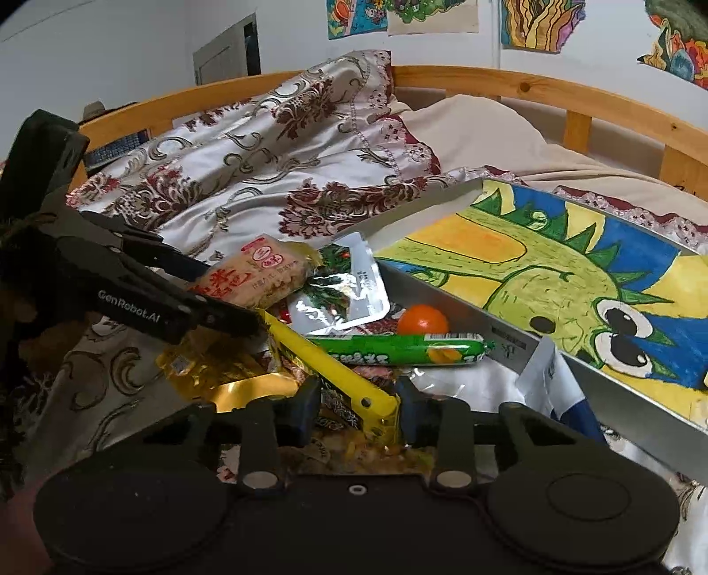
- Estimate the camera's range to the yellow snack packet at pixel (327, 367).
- Around 143 mm.
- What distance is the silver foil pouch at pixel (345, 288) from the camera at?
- Around 239 mm.
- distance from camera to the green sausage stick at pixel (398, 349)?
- Around 185 mm.
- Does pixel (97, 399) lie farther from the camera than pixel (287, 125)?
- Nope.
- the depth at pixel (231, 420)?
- Around 79 mm.
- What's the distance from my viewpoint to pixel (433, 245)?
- Around 325 mm.
